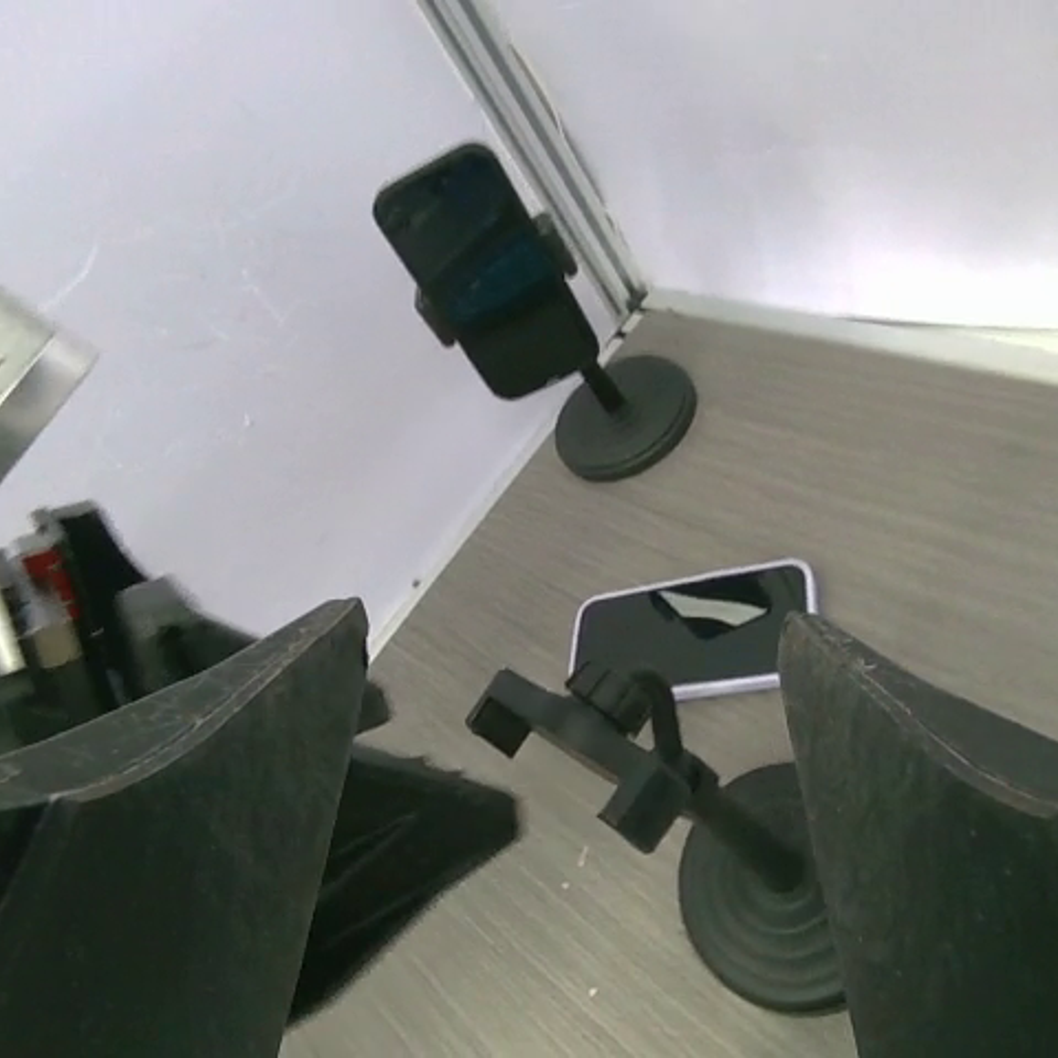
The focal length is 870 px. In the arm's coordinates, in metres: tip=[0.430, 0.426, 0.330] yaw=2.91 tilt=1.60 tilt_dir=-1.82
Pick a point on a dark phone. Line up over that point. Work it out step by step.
Dark phone: at (483, 265)
Where the gripper would land: (925, 1016)
Error right in the picture: about -0.114 m
Error up in the picture: about 0.350 m
Picture right, in the arm's axes = (cos(yaw), sin(yaw)) = (cos(2.91), sin(2.91)) = (-0.973, 0.230)
Picture up, in the arm's axes = (-sin(yaw), cos(yaw)) = (-0.230, -0.973)
Move = error right * picture right + error up * picture up = -0.114 * (-0.973, 0.230) + 0.350 * (-0.230, -0.973) = (0.030, -0.367) m
Goal = tip + move = (0.430, 0.426) + (0.030, -0.367) = (0.460, 0.059) m
Distance to move = sqrt(0.030^2 + (-0.367)^2) = 0.368 m
Lined up to begin with (within 0.02 m)? 0.368 >= 0.02, so no
